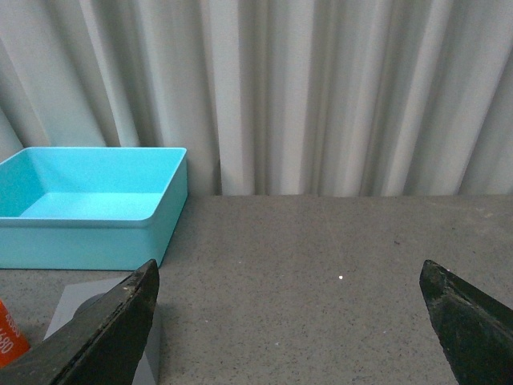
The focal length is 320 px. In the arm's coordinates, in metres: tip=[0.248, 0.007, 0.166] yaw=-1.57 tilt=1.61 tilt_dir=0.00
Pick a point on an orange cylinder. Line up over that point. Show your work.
Orange cylinder: at (14, 345)
Going straight down, the gripper lands: below the picture
Offset right in the picture ≈ -0.269 m
Offset up in the picture ≈ 0.142 m
Picture right, in the arm's axes = (cos(yaw), sin(yaw)) = (cos(-1.57), sin(-1.57)) = (0.001, -1.000)
Picture up, in the arm's axes = (-sin(yaw), cos(yaw)) = (1.000, 0.001)
Move = offset right · picture right + offset up · picture up = -0.269 · (0.001, -1.000) + 0.142 · (1.000, 0.001) = (0.142, 0.269) m
Goal = tip + move = (0.248, 0.007) + (0.142, 0.269) = (0.390, 0.276) m
Length of the move = √(0.142² + 0.269²) = 0.304 m
Lined up before the move (within 0.02 m)? 0.304 ≥ 0.02, so no
